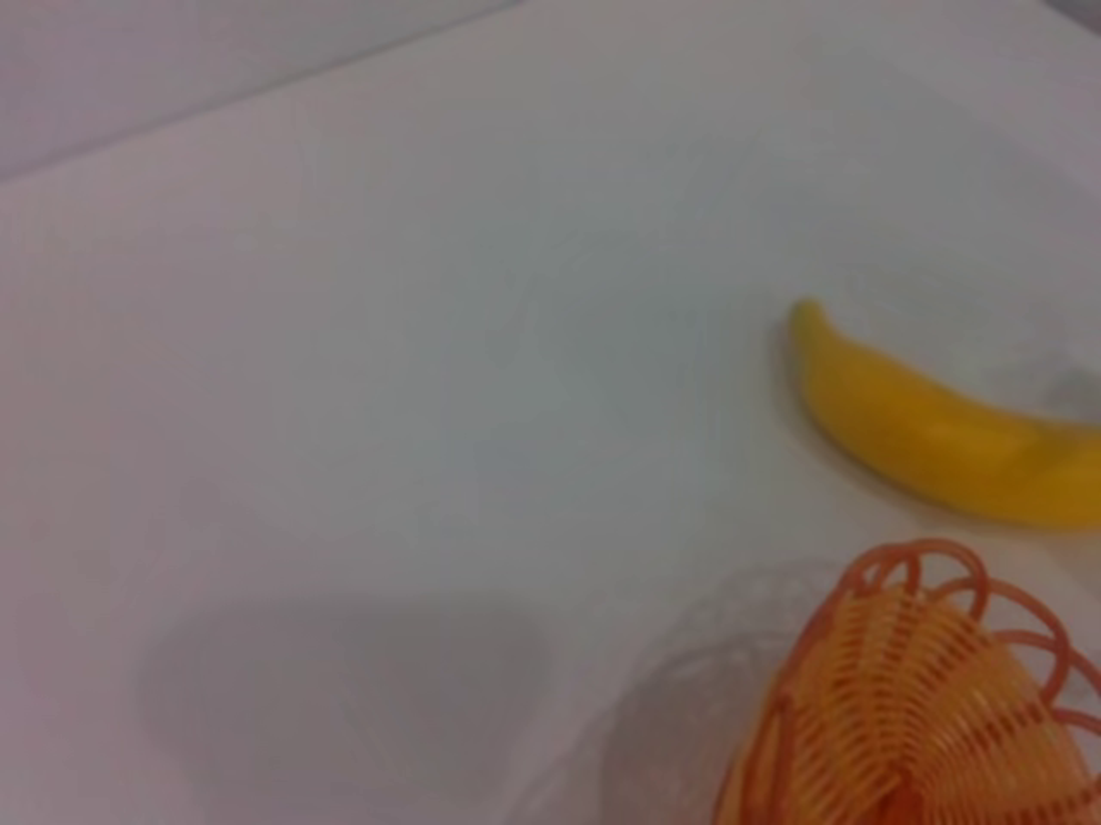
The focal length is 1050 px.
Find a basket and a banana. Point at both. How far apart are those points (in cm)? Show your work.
Basket: pixel (904, 714), depth ≈ 29.6 cm
Banana: pixel (972, 456), depth ≈ 37.0 cm
Gap across the image ≈ 8.5 cm
Depth gap = 37.0 − 29.6 = 7.4 cm
Straight-line distance = √(gap across the image² + depth gap²) = √(8.5² + 7.4²) = 11.3 cm
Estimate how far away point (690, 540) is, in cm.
34.8
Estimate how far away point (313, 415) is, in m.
0.343
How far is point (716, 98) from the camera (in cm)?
55.2
